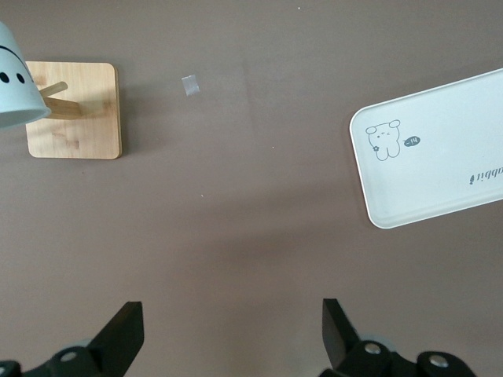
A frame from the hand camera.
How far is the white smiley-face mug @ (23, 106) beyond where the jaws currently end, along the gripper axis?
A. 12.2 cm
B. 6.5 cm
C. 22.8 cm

A. 12.2 cm

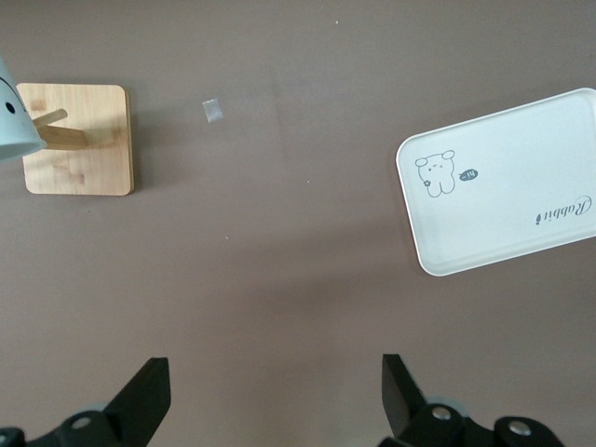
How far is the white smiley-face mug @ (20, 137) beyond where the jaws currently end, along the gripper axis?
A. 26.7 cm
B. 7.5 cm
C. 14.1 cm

C. 14.1 cm

